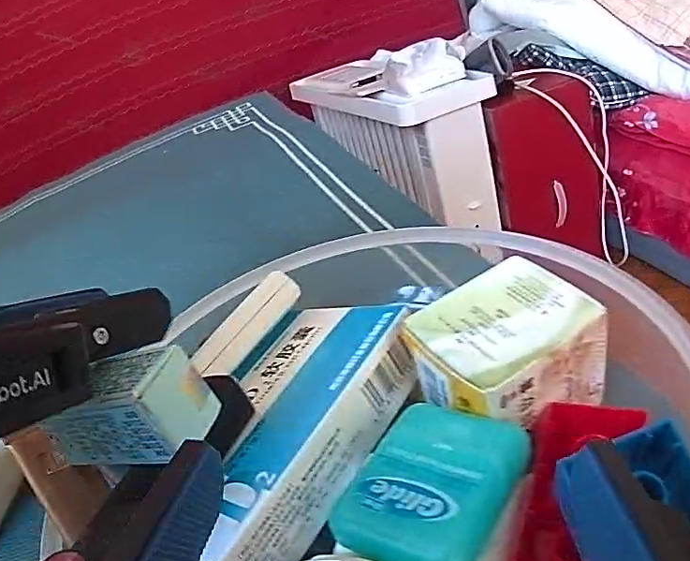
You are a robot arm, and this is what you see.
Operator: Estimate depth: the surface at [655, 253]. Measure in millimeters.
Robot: 1247 mm
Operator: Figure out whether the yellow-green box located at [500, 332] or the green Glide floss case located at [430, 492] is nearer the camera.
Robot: the green Glide floss case
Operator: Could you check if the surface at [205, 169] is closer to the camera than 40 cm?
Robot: no
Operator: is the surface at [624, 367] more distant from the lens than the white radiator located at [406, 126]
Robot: no
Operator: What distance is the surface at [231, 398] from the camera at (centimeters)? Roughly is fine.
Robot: 18 cm
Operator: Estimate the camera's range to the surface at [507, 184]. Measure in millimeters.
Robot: 1080 mm
